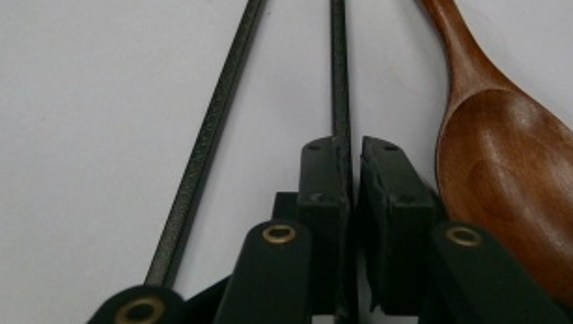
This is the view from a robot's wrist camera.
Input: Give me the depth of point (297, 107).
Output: 4.8 inches
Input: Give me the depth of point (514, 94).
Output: 4.1 inches
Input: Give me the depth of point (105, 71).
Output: 5.3 inches
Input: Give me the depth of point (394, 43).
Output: 5.0 inches
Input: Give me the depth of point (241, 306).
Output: 2.1 inches
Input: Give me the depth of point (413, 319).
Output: 3.3 inches
